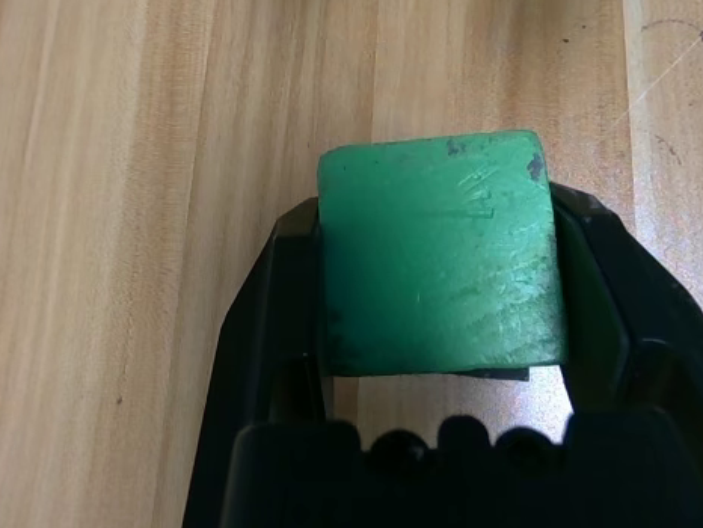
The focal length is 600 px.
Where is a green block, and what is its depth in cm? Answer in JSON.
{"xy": [438, 252], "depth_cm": 10.8}
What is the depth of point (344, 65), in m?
0.203
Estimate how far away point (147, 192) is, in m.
0.200
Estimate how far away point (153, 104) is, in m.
0.206
